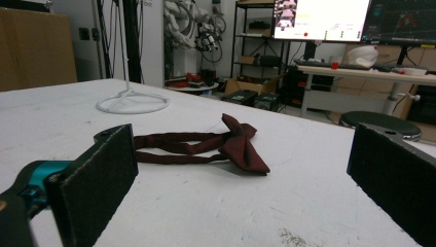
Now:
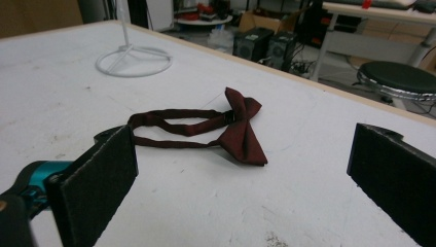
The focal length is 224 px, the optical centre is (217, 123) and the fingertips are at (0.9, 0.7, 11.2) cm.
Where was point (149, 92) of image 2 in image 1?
[148, 123]
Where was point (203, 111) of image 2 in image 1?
[202, 134]
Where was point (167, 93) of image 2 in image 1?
[165, 124]
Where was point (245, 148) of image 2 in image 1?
[247, 158]
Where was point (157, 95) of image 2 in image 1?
[157, 125]
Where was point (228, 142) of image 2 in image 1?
[230, 150]
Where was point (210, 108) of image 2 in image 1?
[208, 131]
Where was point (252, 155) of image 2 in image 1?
[254, 163]
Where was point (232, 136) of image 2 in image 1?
[234, 145]
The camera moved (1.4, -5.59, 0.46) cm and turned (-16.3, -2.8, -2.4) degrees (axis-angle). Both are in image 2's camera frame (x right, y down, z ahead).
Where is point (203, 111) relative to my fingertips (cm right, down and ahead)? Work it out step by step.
Match in image 1: (202, 134)
Lens distortion: small
Corrected for the turn = (202, 134) rotated by (16.3, 2.8, 2.4) degrees = (214, 69)
Disparity in y = 69 - 111 = -42 px
Pixels from centre = 69 - 123 = -54 px
Depth = (focal length * move down - pixels from centre * move ahead) / disparity = (224 * (-5.59) - (-54) * 0.46) / (-42) = (-1252.16 - (-24.84)) / (-42) = -1227.32 / (-42) = 29.2 cm
Right of the camera = (x - centre x) * depth / focal length = (203 - 217) * 29.2 / 224 = -1.8 cm
Down from the camera = (y - centre y) * depth / focal length = (111 - 123) * 29.2 / 224 = -1.6 cm
From the fingertips = (right, down, depth) - fingertips = (-1.8, -1.6, 29.2) - (0.9, 0.7, 11.2) = (-2.7, -2.3, 18.0) cm
Is that point where the fingertips would close? no
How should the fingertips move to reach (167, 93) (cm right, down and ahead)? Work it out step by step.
Match in image 1: (165, 124)
Lens distortion: small
Corrected for the turn = (165, 124) rotated by (16.3, 2.8, 2.4) degrees = (176, 57)
Disparity in y = 57 - 93 = -36 px
Pixels from centre = 57 - 123 = -66 px
Depth = (focal length * move down - pixels from centre * move ahead) / disparity = (224 * (-5.59) - (-66) * 0.46) / (-36) = (-1252.16 - (-30.36)) / (-36) = -1221.8 / (-36) = 33.9 cm
Right of the camera = (x - centre x) * depth / focal length = (167 - 217) * 33.9 / 224 = -7.6 cm
Down from the camera = (y - centre y) * depth / focal length = (93 - 123) * 33.9 / 224 = -4.5 cm
From the fingertips = (right, down, depth) - fingertips = (-7.6, -4.5, 33.9) - (0.9, 0.7, 11.2) = (-8.5, -5.2, 22.7) cm
Is that point where the fingertips would close? no
